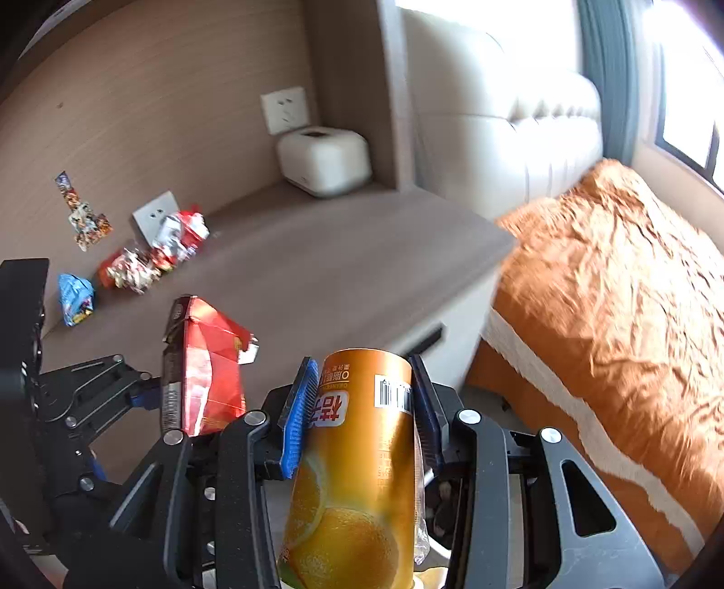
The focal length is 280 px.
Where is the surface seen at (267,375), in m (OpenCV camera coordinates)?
(-0.079, 0.067, 0.217)

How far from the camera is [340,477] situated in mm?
65

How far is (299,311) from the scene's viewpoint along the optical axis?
0.867ft

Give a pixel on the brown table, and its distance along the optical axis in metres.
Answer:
[340,272], 0.299 metres

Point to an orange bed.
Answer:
(613,294)

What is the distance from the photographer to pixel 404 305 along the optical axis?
25.7 centimetres

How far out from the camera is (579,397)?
0.454 meters

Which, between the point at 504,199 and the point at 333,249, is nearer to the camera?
the point at 333,249

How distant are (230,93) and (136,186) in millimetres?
231

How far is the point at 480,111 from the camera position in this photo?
0.484 meters

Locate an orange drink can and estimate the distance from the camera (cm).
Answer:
(358, 463), 6.8 cm

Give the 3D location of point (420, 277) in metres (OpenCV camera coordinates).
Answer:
(0.059, -0.017, 0.280)

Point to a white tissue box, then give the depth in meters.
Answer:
(324, 160), 0.381 meters

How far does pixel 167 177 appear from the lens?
37.8cm

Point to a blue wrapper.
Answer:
(76, 299)

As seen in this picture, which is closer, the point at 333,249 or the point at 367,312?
the point at 367,312

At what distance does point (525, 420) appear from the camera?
710 millimetres

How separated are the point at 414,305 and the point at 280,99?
45.3cm

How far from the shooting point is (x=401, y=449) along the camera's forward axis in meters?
0.076

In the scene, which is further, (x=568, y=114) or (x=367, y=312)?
(x=568, y=114)

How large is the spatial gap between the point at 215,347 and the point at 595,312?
29.14 inches

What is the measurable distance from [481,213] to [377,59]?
0.450 metres
